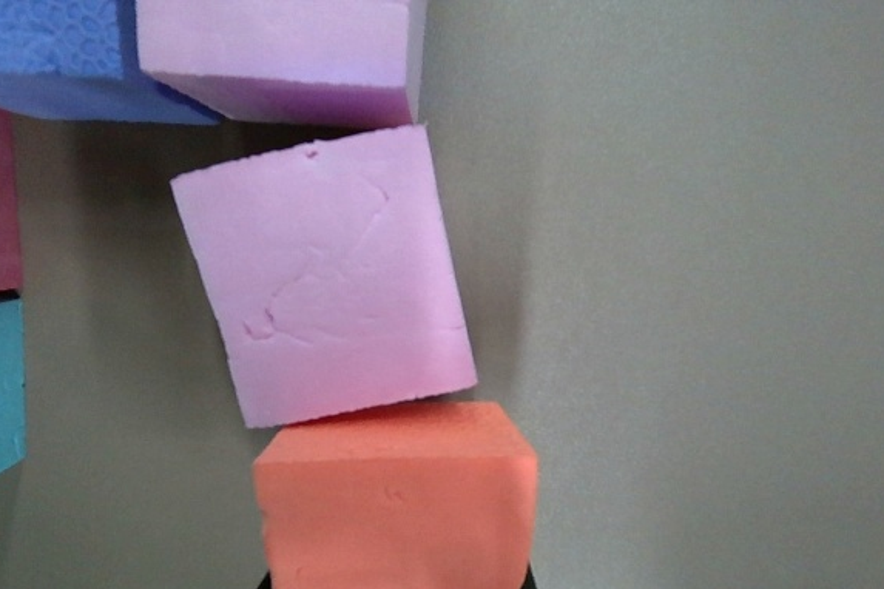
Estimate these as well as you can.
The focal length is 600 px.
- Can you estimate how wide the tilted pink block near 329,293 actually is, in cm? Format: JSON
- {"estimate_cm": 5.7}
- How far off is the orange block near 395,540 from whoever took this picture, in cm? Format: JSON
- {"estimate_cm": 12.4}
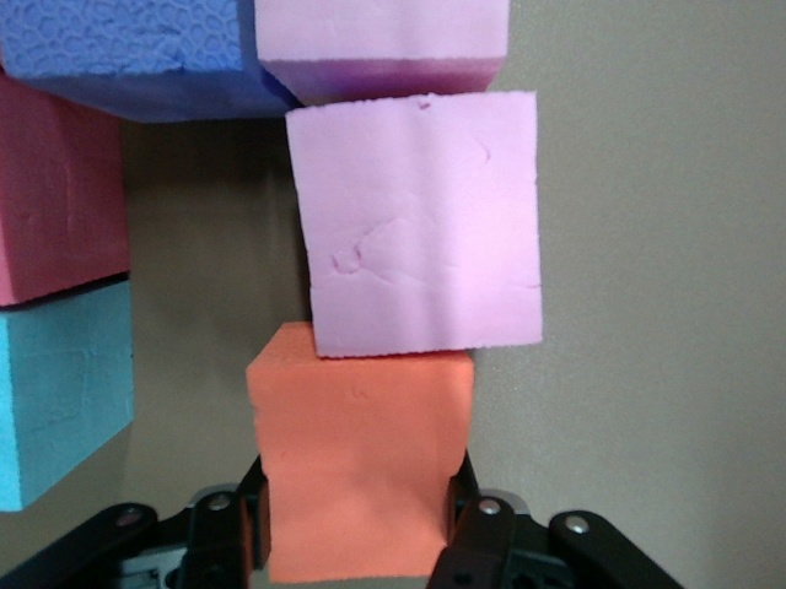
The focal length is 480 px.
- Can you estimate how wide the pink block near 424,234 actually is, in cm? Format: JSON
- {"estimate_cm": 5.8}
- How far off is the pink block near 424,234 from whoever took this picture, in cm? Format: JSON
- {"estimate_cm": 11.7}
